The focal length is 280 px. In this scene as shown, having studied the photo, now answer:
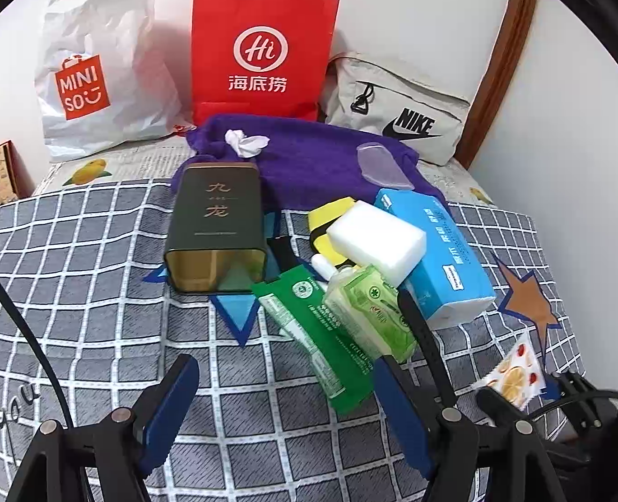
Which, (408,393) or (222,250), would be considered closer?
(408,393)

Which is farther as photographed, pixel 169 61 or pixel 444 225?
pixel 169 61

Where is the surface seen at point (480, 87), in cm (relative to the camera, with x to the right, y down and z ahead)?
(50.2, -48.8, 58.5)

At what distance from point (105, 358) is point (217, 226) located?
0.142 metres

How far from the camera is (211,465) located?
133mm

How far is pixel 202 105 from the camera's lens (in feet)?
1.373

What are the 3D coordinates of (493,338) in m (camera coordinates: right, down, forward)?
(0.214, 0.091, 0.254)

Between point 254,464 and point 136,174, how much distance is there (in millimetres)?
381

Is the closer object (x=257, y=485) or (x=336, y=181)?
(x=257, y=485)

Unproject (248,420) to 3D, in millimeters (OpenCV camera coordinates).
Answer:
(-42, 120, 168)

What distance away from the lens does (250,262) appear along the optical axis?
21.1cm

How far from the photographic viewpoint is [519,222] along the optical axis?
1.458 ft

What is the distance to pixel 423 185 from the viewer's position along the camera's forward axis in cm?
39.5

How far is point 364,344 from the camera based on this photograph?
0.613ft

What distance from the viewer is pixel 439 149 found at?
532mm

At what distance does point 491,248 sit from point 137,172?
1.829ft

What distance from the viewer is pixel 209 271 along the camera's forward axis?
0.691 ft

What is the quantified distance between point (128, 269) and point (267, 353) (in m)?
0.151

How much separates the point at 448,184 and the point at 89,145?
0.657 metres

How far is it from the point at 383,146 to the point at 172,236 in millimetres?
416

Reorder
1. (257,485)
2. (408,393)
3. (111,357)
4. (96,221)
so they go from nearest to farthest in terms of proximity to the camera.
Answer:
1. (408,393)
2. (257,485)
3. (111,357)
4. (96,221)

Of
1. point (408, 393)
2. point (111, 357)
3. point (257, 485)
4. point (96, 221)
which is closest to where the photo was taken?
point (408, 393)

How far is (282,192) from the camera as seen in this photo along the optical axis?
309 millimetres
